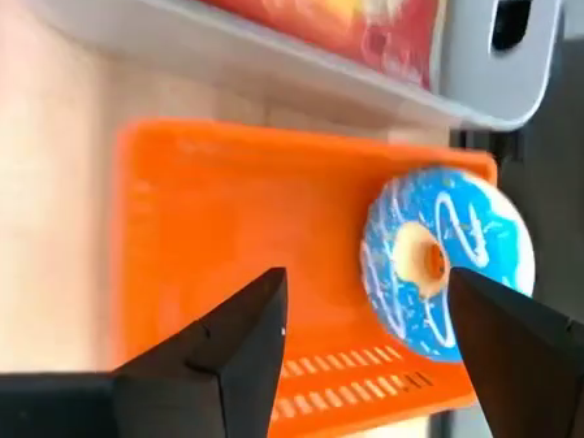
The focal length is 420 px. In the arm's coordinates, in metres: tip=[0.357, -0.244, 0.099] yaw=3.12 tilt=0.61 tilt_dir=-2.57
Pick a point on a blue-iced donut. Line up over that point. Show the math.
Blue-iced donut: pixel (438, 208)
Spot straight below the gripper: (245, 246)
Offset right in the picture ≈ 0.058 m
Offset up in the picture ≈ 0.017 m
Picture right, in the arm's axes = (cos(yaw), sin(yaw)) = (cos(3.12), sin(3.12)) = (-1.000, 0.022)
Picture up, in the arm's axes = (-sin(yaw), cos(yaw)) = (-0.022, -1.000)
Move = offset right × picture right + offset up × picture up = 0.058 × (-1.000, 0.022) + 0.017 × (-0.022, -1.000) = (-0.058, -0.016) m
Goal = tip + move = (0.357, -0.244) + (-0.058, -0.016) = (0.299, -0.260) m
Distance to move = √((-0.058)² + (-0.016)²) = 0.060 m
Already lined up (within 0.02 m)? 0.060 ≥ 0.02, so no
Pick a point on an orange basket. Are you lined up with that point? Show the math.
Orange basket: pixel (245, 198)
Spot straight below the gripper: (245, 246)
Offset right in the picture ≈ 0.001 m
Offset up in the picture ≈ 0.022 m
Picture right, in the arm's axes = (cos(yaw), sin(yaw)) = (cos(3.12), sin(3.12)) = (-1.000, 0.022)
Picture up, in the arm's axes = (-sin(yaw), cos(yaw)) = (-0.022, -1.000)
Move = offset right × picture right + offset up × picture up = 0.001 × (-1.000, 0.022) + 0.022 × (-0.022, -1.000) = (-0.001, -0.022) m
Goal = tip + move = (0.357, -0.244) + (-0.001, -0.022) = (0.356, -0.266) m
Distance to move = √((-0.001)² + (-0.022)²) = 0.022 m
Lined up (within 0.02 m)? 0.022 ≥ 0.02, so no
